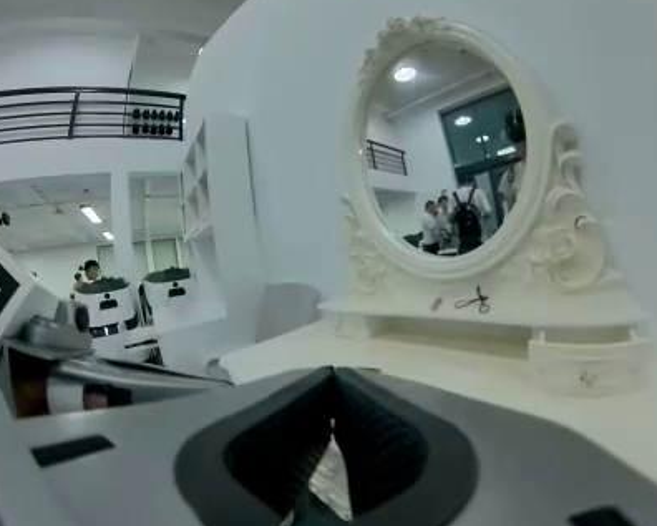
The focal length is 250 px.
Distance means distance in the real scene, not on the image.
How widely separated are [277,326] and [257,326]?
19.7cm

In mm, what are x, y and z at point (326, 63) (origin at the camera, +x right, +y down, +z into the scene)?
(-17, -752, 787)

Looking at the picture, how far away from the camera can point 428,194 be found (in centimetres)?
59.6

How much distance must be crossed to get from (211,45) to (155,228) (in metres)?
2.966

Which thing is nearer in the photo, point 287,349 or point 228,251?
point 287,349

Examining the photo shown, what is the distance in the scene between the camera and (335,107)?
2.585 feet

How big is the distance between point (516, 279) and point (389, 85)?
0.616m

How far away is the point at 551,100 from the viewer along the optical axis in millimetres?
317

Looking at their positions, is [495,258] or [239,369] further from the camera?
[239,369]

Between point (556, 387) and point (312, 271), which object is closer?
point (556, 387)

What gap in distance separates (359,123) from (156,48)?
5063 millimetres

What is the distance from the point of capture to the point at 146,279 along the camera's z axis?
2.108m

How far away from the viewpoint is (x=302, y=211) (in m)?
1.018

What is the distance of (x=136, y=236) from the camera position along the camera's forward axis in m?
3.527

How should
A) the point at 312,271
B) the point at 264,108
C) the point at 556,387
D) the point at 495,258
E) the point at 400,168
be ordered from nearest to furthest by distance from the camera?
the point at 556,387 → the point at 495,258 → the point at 400,168 → the point at 312,271 → the point at 264,108

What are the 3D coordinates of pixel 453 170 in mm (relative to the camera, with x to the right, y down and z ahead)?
(301, -221, 535)

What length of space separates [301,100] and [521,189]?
0.908m

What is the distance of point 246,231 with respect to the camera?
1.307 meters

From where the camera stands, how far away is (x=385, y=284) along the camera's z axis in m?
0.702

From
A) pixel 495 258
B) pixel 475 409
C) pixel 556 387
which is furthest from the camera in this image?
pixel 495 258

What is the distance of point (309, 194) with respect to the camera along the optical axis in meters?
0.966

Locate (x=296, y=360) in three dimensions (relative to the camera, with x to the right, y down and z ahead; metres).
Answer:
(-0.078, 0.236, 0.585)

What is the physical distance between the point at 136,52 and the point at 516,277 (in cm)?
563.9
